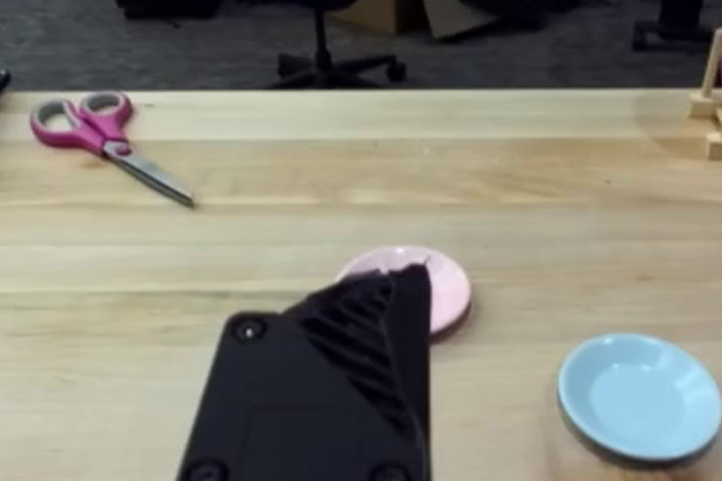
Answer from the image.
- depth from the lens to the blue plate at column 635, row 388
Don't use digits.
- fifteen inches
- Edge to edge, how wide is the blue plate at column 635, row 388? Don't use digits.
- three inches
